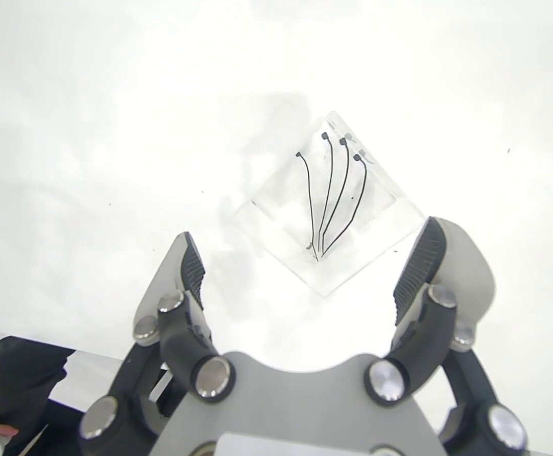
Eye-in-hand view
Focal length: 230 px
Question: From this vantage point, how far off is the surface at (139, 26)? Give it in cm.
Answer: Depth: 14.5 centimetres.

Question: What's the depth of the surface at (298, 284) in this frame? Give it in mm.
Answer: Around 216 millimetres.

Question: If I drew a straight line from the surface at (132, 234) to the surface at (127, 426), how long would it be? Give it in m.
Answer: Somewhere around 0.174 metres.

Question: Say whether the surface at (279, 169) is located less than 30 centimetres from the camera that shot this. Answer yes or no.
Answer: Yes

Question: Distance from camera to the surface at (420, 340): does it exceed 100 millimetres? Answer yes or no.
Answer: No

